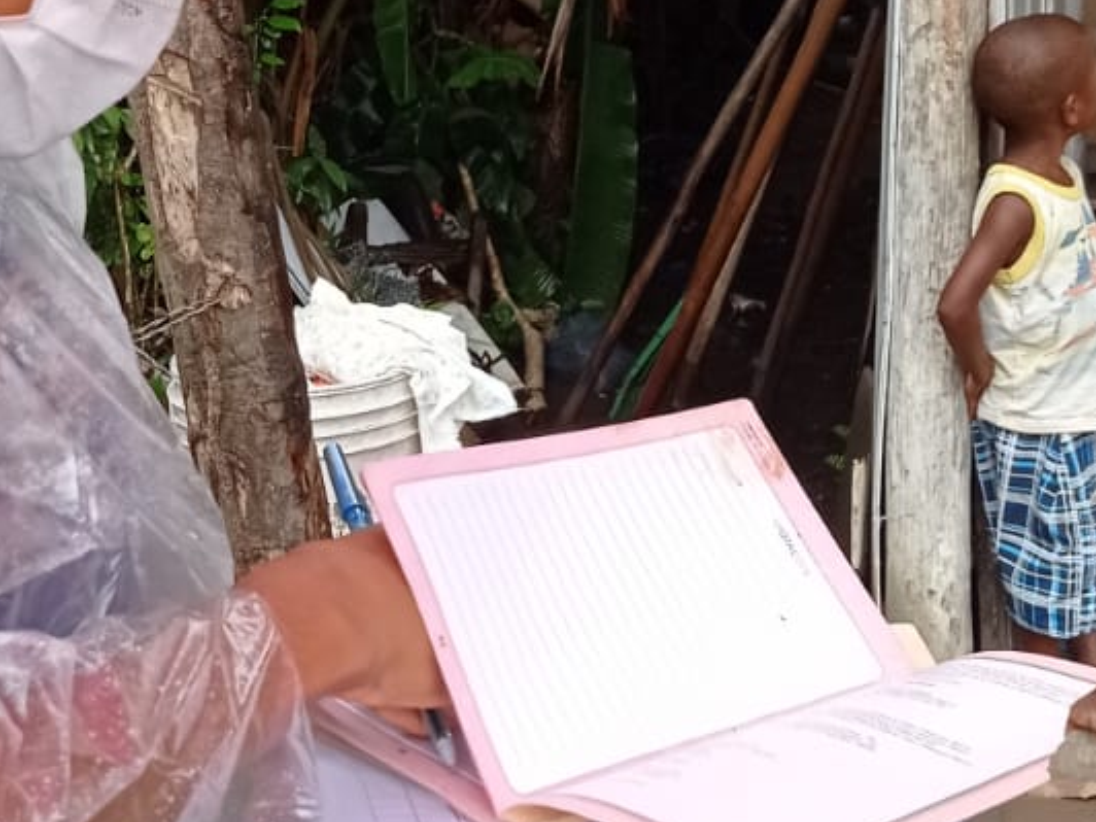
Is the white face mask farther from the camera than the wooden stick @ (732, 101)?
No.
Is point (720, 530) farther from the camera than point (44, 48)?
Yes.
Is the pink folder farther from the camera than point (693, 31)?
No.
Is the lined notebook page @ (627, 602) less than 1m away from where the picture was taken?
No.
